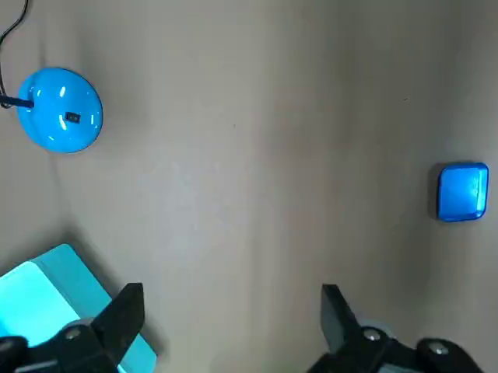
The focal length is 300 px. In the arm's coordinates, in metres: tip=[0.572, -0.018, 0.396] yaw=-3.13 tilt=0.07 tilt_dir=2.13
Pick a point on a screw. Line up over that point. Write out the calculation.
Screw: pixel (436, 347)
Spot straight below the gripper: (241, 177)
Error right in the image: about 0.062 m
Error up in the image: about 0.016 m (measured parallel to the ground, though from here the point appears below the landing spot)
Image right, in the arm's axes = (cos(yaw), sin(yaw)) = (cos(-3.13), sin(-3.13)) = (-1.000, -0.012)
Image up, in the arm's axes = (-sin(yaw), cos(yaw)) = (0.012, -1.000)
Move = error right * image right + error up * image up = 0.062 * (-1.000, -0.012) + 0.016 * (0.012, -1.000) = (-0.062, -0.017) m
New position = tip + move = (0.572, -0.018) + (-0.062, -0.017) = (0.510, -0.035) m
Distance to move = sqrt((-0.062)^2 + (-0.017)^2) = 0.064 m
Lined up before the move (within 0.02 m)? 0.064 >= 0.02, so no
